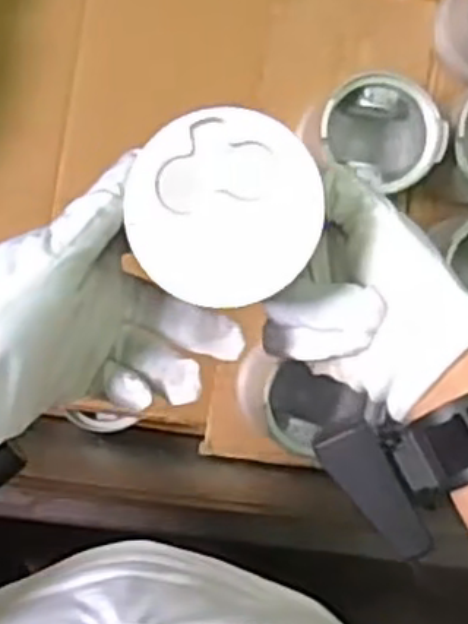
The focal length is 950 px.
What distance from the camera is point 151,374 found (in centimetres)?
43.3

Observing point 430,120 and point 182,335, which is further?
point 430,120

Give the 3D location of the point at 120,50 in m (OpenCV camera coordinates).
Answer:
(-0.087, -0.199, 0.725)

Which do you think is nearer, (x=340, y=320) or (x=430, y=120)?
(x=340, y=320)

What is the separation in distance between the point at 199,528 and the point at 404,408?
0.602 feet

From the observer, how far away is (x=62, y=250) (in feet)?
1.28

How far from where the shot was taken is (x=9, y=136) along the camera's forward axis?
71.6 centimetres

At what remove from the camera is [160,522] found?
1.934 ft

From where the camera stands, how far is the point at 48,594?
0.42m

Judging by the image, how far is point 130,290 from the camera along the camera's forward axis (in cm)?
45.8

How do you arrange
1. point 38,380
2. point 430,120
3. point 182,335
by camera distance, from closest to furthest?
point 38,380 < point 182,335 < point 430,120

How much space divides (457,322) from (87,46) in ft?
1.33

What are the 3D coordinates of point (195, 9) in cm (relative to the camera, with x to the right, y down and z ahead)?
(-3.0, -22.9, 73.0)

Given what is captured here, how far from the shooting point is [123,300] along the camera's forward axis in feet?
1.49

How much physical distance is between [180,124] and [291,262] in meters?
0.08

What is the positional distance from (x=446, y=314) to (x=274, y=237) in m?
0.09

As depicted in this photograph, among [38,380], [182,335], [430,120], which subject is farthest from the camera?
[430,120]

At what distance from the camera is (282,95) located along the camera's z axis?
748 millimetres

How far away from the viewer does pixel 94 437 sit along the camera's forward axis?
0.75m

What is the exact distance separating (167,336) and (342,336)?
8.4 centimetres

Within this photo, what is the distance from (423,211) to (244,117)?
1.234ft

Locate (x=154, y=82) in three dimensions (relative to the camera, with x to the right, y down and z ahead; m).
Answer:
(-0.062, -0.175, 0.731)
